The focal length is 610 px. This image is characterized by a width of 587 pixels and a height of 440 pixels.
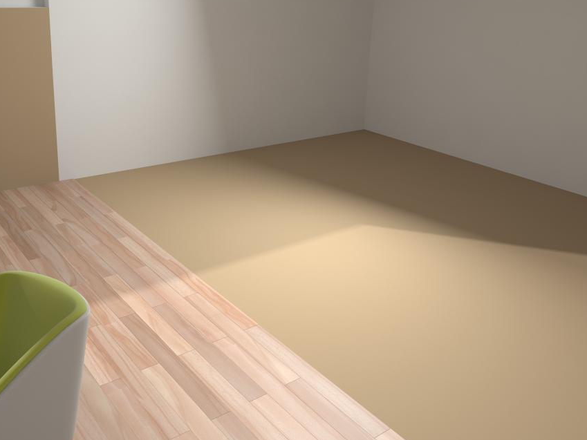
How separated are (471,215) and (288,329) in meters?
2.01

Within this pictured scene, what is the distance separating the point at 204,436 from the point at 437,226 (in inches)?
94.1

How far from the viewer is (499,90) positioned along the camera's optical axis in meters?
5.21

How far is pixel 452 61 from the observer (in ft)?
18.0

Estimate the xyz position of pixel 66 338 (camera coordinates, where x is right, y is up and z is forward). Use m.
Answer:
(-0.52, -0.27, 1.44)

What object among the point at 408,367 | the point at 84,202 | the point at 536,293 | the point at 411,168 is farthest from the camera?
the point at 411,168

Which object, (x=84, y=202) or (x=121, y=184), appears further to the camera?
(x=121, y=184)

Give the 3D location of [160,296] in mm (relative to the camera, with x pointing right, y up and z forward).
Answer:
(-671, -382, 3143)

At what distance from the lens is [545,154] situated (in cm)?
502

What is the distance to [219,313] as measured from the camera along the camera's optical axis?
3.03 m

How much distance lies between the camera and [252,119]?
560cm

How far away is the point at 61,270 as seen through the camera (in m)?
3.34

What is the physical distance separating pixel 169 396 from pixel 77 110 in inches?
111

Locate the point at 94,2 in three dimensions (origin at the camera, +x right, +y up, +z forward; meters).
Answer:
(-1.48, 1.60, 4.31)

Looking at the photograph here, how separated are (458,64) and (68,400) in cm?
482

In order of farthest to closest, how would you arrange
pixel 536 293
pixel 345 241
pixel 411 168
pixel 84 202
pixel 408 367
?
pixel 411 168 > pixel 84 202 > pixel 345 241 > pixel 536 293 > pixel 408 367

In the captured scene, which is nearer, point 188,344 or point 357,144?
point 188,344

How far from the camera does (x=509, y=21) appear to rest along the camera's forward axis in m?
4.97

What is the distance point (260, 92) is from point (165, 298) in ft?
9.51

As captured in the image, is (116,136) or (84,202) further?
(116,136)

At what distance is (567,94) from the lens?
475 centimetres

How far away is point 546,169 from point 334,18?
2418 millimetres

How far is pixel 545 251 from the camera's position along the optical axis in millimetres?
3866
